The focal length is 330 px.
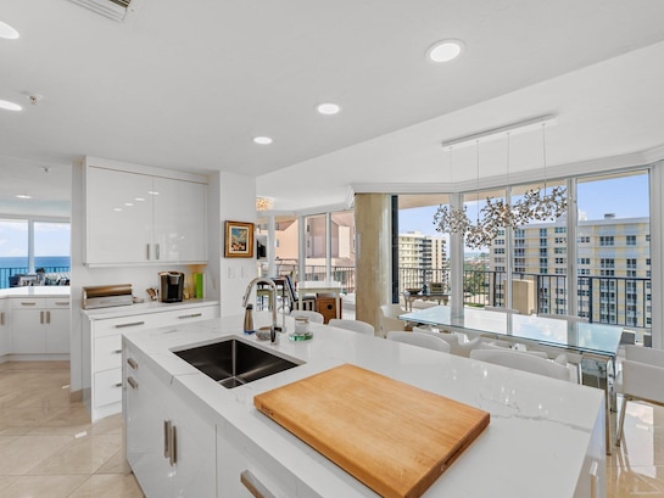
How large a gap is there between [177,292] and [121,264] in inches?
21.6

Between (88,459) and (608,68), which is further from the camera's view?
(88,459)

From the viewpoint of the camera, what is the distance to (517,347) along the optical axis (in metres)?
3.18

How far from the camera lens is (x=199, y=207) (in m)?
3.67

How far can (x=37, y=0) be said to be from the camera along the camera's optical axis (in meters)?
1.15

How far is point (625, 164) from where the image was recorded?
369 cm

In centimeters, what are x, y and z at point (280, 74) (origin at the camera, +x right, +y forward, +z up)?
(-25, 162, 85)

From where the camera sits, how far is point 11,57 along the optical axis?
1.48 m

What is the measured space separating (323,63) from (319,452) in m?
1.52

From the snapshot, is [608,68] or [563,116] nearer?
[608,68]

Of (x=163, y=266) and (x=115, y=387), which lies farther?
(x=163, y=266)

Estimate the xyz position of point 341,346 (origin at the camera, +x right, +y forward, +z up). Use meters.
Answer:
(0.05, 1.73, -0.52)

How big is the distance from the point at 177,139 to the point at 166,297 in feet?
5.22

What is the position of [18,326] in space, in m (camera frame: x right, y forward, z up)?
(-3.83, 4.16, -0.96)

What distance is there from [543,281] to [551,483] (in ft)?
15.3

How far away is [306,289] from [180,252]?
194 centimetres

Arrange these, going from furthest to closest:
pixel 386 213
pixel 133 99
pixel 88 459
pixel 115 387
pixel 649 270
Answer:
pixel 386 213, pixel 649 270, pixel 115 387, pixel 88 459, pixel 133 99

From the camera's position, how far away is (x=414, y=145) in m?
3.35

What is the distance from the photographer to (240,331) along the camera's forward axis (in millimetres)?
2030

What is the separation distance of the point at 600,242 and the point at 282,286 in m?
4.30

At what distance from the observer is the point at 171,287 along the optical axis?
10.8 ft

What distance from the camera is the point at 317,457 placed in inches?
31.1

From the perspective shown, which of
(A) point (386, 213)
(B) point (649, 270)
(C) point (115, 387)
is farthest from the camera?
(A) point (386, 213)
